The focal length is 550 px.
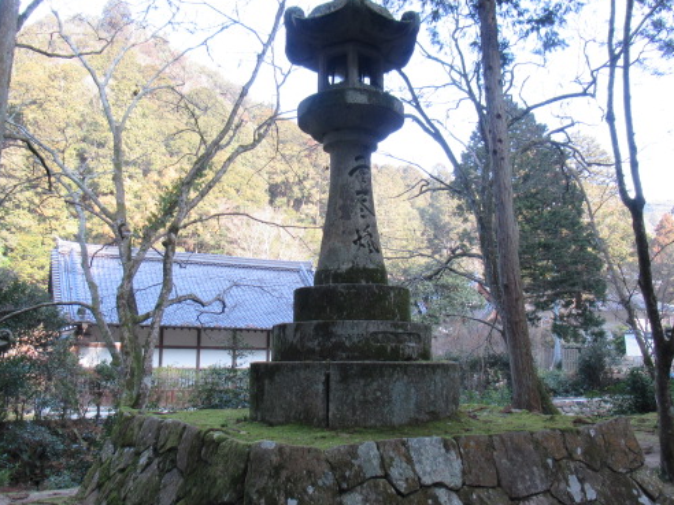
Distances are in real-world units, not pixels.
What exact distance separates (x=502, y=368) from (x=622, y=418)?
1309 cm

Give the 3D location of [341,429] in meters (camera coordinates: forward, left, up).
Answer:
(3.83, -0.03, -1.24)

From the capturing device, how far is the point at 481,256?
10405mm

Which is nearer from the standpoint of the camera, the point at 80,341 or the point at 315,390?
the point at 315,390

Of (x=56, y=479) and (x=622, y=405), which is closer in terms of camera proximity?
(x=56, y=479)

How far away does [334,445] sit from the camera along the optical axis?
10.8 ft

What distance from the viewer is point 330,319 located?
14.8 ft

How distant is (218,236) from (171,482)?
18309mm

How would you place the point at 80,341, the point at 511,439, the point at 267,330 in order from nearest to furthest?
the point at 511,439, the point at 80,341, the point at 267,330

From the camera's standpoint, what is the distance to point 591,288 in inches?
666

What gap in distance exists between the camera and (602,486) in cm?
398

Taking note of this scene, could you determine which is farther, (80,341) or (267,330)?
(267,330)

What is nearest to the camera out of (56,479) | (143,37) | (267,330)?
(56,479)

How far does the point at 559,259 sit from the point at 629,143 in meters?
11.9

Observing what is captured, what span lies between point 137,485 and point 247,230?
1872cm

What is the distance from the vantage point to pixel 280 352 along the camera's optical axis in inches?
180

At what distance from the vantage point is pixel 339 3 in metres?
4.97

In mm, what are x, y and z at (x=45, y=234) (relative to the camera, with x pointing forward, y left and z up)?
(16545, 8779, 531)

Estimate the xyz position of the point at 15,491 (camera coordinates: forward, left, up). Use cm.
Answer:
(612, 366, -273)

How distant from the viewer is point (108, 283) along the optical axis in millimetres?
16650

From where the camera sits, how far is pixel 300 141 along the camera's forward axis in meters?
18.6

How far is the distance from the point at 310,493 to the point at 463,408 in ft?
9.81

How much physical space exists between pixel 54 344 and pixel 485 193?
7776 millimetres
